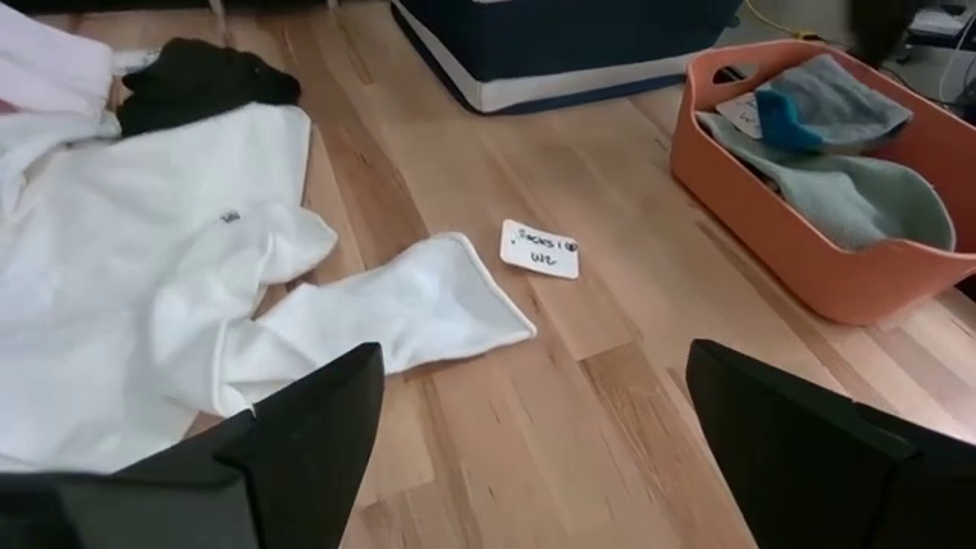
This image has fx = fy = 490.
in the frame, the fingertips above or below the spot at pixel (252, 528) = above
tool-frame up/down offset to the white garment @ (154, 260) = down: 0.029m
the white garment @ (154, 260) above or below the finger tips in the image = above
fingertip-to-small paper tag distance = 0.205m
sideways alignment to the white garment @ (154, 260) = left: 0.197m
